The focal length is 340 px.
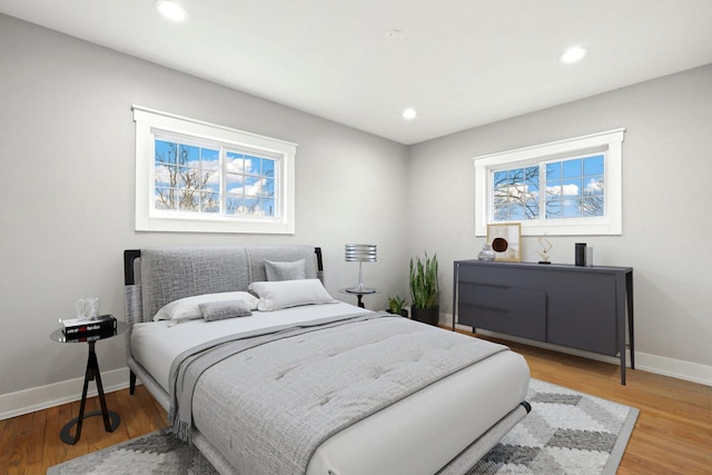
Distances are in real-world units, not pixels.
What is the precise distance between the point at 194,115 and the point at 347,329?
240cm

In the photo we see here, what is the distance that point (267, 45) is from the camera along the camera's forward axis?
2596 millimetres

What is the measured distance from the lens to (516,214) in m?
4.18

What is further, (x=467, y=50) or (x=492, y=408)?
(x=467, y=50)

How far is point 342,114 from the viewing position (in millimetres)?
3982

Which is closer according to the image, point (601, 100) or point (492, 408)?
point (492, 408)

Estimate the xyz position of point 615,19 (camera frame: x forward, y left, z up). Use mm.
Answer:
(2258, -1714, 1439)

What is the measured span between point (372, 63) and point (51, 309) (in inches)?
121

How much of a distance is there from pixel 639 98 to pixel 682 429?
277 centimetres

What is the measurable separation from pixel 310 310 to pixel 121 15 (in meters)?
2.46

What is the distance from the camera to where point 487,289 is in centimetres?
371

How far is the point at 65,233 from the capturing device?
8.14ft

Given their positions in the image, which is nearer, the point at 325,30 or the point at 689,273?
the point at 325,30

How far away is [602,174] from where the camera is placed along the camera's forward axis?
3520 millimetres

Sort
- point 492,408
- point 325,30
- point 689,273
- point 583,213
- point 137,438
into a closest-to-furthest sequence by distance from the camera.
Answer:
1. point 492,408
2. point 137,438
3. point 325,30
4. point 689,273
5. point 583,213

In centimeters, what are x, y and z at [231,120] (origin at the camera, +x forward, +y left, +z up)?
(336, 122, 115)

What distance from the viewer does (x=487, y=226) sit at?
421cm

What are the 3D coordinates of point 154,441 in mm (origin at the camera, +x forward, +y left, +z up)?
(1983, 1171, -1180)

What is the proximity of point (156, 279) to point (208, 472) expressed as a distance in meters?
1.53

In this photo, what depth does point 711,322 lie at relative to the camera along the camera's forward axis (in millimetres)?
2834

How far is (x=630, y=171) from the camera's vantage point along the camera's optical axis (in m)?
3.24

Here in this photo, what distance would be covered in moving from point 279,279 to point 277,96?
1873mm

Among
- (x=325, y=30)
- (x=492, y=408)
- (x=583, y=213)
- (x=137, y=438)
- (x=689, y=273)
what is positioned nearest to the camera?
(x=492, y=408)
